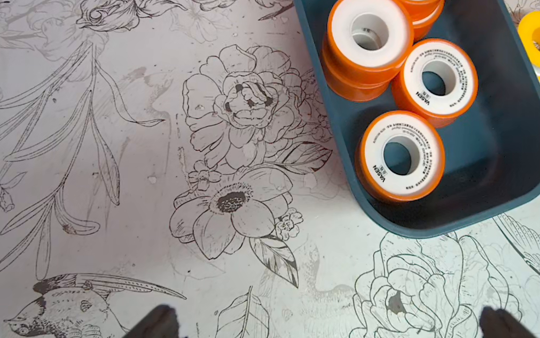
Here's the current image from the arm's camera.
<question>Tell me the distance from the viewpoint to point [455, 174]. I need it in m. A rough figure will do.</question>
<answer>0.29 metres</answer>
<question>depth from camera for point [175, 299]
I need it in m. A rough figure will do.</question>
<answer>0.30 metres</answer>
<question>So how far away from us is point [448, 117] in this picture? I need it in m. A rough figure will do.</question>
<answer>0.28 metres</answer>
